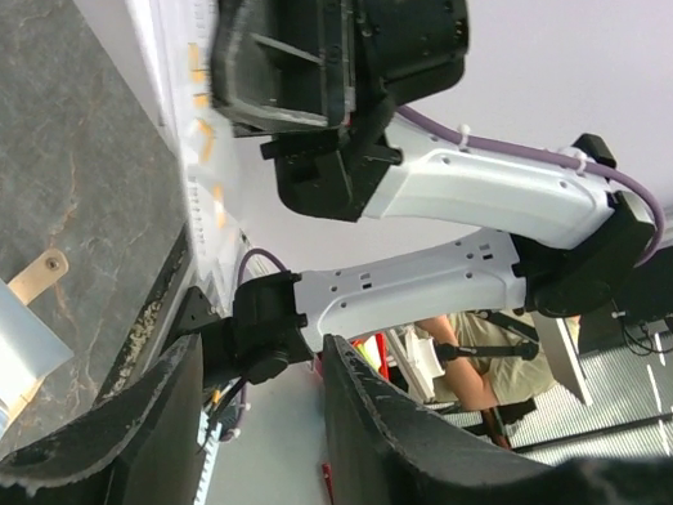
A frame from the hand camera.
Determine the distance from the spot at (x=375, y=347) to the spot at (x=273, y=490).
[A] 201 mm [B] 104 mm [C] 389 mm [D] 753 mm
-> C
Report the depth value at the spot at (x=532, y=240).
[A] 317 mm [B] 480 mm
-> B
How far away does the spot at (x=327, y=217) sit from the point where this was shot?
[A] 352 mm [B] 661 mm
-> A
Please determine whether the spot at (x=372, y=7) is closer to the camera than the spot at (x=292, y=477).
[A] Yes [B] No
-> A
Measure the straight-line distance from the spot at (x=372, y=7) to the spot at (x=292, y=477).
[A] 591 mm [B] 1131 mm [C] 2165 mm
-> A
